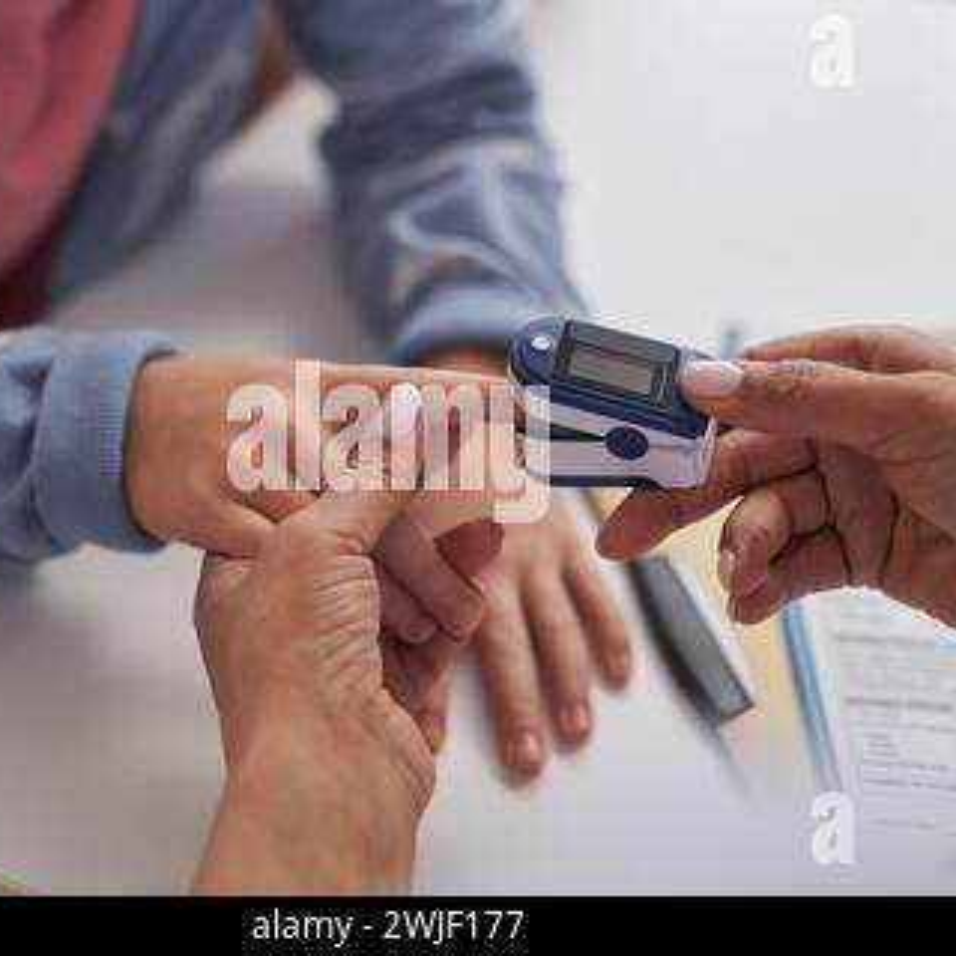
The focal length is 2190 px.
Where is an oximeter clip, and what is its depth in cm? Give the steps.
Position in the image: (604, 407)
Endpoints: (512, 357), (709, 464)
Size in pixels = √((709 - 512)² + (464 - 357)²) = 224 px
True size ≈ 5.4 cm
Depth = focal length · true size / size in pixels = 2190 · 5.4 / 224 = 52.8 cm
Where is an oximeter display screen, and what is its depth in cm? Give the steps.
Position in the image: (610, 371)
Endpoints: (569, 359), (655, 383)
Size in pixels = √((655 - 569)² + (383 - 359)²) = 89 px
True size ≈ 2.2 cm
Depth = focal length · true size / size in pixels = 2190 · 2.2 / 89 = 54.1 cm
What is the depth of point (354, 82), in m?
0.766
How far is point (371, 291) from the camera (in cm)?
72.4
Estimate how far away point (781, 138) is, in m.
0.778
